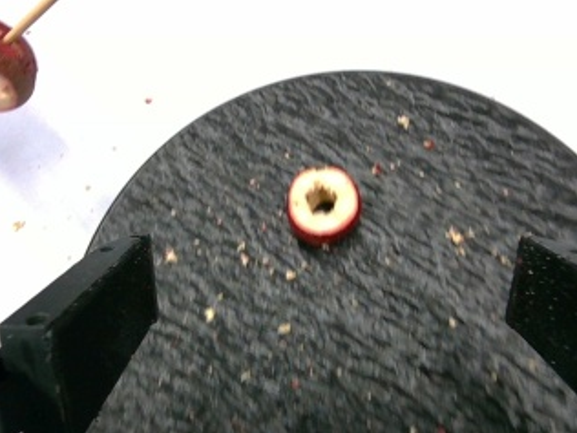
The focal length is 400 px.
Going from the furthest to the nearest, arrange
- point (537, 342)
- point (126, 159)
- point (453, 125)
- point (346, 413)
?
point (126, 159) > point (453, 125) > point (346, 413) > point (537, 342)

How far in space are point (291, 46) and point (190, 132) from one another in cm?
7.9

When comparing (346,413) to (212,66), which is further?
(212,66)

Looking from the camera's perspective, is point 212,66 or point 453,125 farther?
point 212,66

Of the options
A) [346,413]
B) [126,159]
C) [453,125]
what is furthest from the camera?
[126,159]

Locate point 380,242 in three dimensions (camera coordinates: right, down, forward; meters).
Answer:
(0.037, 0.010, 0.156)

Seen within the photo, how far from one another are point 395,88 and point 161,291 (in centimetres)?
12.8

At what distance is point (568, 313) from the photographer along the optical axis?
0.07 metres

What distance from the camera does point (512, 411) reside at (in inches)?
5.02

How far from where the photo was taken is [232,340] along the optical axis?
152 millimetres

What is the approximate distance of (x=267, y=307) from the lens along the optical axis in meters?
0.15

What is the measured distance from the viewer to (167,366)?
5.93 inches

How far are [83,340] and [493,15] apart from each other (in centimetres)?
22.5

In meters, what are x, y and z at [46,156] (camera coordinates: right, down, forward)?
(-0.129, -0.032, 0.211)

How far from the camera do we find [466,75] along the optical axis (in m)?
0.19

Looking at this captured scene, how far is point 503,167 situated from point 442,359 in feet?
0.25

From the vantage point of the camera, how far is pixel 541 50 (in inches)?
7.27

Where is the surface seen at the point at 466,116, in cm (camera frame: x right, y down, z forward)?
(7.1, -4.0, 15.7)

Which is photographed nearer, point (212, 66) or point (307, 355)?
point (307, 355)

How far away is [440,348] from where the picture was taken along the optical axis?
0.14 meters

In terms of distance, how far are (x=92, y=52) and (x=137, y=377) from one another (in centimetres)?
18.8

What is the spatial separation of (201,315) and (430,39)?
171 mm

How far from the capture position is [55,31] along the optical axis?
0.805 feet
